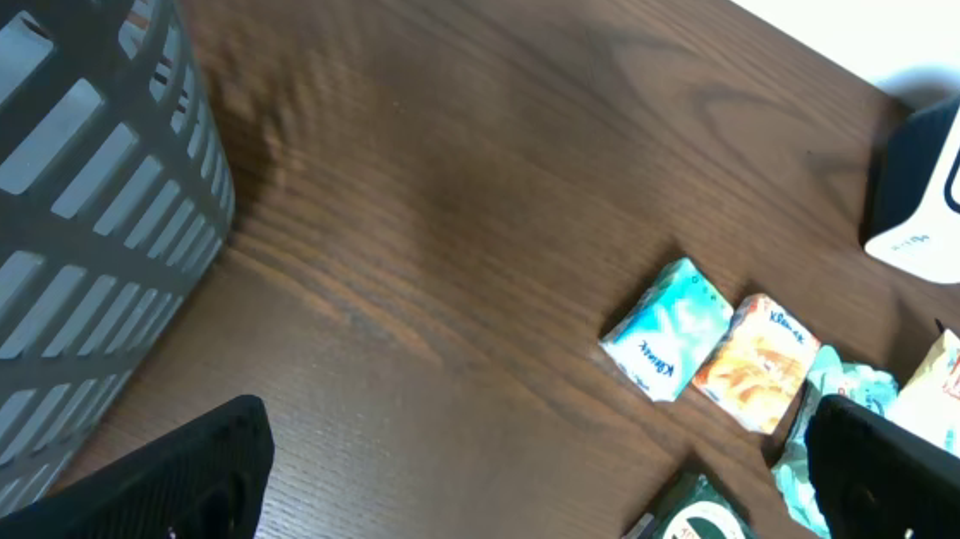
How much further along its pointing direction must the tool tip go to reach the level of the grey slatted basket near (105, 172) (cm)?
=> 7.7
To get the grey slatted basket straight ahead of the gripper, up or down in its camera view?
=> up
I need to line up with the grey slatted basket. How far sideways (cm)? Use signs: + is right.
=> -12.1
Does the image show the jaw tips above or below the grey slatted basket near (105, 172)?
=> below
